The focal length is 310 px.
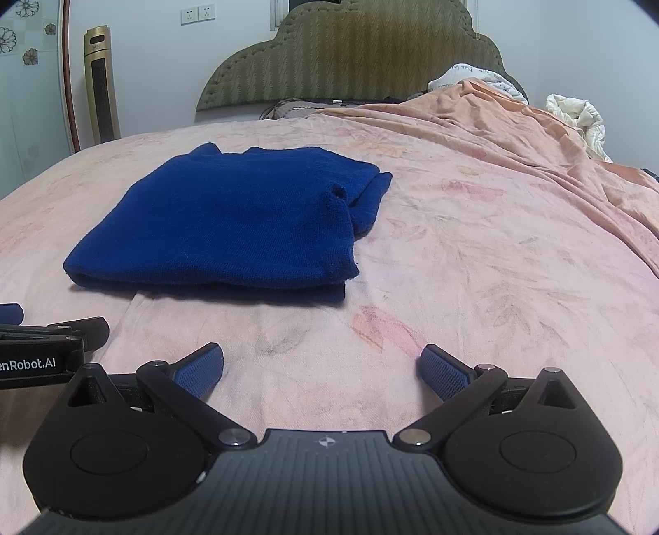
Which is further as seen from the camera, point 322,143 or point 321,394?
point 322,143

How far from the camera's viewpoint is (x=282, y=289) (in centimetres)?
16.7

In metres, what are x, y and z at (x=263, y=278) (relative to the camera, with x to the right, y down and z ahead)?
(-0.034, 0.002, 0.164)

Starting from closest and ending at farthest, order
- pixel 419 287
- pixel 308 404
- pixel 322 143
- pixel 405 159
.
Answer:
pixel 308 404
pixel 419 287
pixel 405 159
pixel 322 143

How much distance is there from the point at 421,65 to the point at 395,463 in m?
1.808

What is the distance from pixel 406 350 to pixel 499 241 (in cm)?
15.0

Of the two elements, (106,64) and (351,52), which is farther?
(351,52)

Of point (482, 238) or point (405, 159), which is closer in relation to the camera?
point (482, 238)

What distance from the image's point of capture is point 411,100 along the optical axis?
717mm

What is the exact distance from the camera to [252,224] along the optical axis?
207 millimetres

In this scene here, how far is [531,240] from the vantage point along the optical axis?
23.0 cm

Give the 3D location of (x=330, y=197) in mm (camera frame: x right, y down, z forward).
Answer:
(3, -51, 195)

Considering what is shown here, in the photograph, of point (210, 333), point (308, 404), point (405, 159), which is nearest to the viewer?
point (308, 404)

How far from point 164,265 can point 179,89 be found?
147.8cm

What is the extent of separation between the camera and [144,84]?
1090mm

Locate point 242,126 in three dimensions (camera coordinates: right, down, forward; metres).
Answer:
(-0.188, -0.338, 0.617)

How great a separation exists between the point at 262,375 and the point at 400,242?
14.4 centimetres

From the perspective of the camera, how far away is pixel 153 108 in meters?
1.177

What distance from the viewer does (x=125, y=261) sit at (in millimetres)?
169

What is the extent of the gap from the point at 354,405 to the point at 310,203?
145 mm

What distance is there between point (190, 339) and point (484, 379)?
0.139 metres

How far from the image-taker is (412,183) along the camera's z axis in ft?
1.058

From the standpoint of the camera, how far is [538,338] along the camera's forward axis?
0.145 metres
